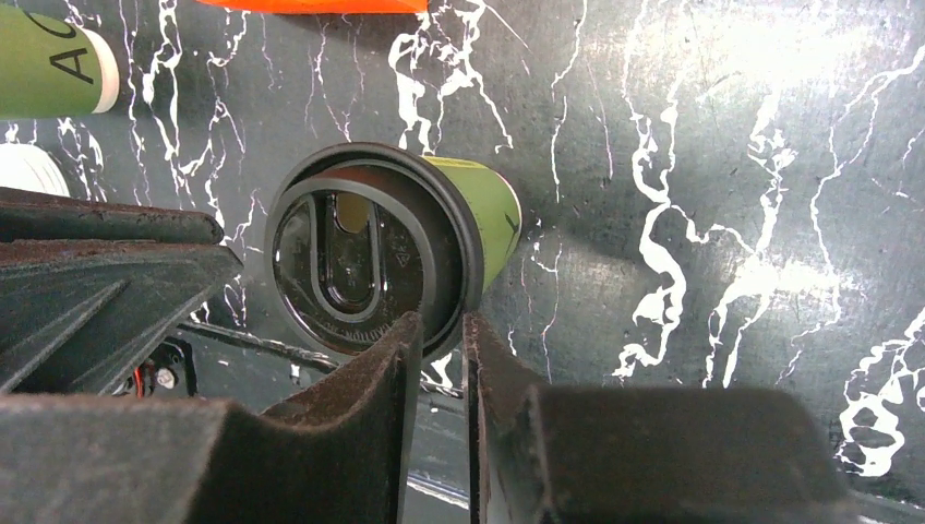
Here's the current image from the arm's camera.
If I want to set a napkin beside the green cup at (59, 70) on the side away from the lid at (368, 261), which side of the green cup is that in the image, right or left?
=> left
If the arm was aimed at the green cup but stopped at the lid, on which side of its target did it miss, right or left?
=> right
Using top-left origin pixel coordinates, which of the lid or the green cup has the minimum vertical coordinate?
=> the green cup
If the two objects were actually the same size, which would look bigger in the image, the lid or the green cup?
=> the lid
For a time-of-flight sensor at the lens, would the lid or the green cup return its echo earlier? Answer the green cup or the lid.
=> the lid
